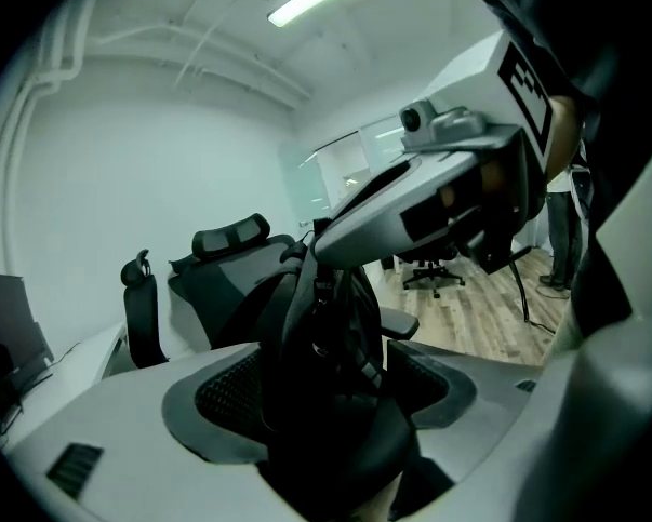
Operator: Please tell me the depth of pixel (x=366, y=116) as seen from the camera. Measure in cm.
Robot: 227.0 cm or so.
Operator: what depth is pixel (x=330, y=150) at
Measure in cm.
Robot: I'd estimate 306.4 cm.
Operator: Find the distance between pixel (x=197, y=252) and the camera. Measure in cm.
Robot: Pixel (x=197, y=252) sits about 60.6 cm away.
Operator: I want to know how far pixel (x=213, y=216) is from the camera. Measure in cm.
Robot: The depth is 149.8 cm.
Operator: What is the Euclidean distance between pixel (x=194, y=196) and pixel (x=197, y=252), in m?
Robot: Around 1.206 m.
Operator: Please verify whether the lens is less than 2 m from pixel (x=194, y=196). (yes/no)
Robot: yes
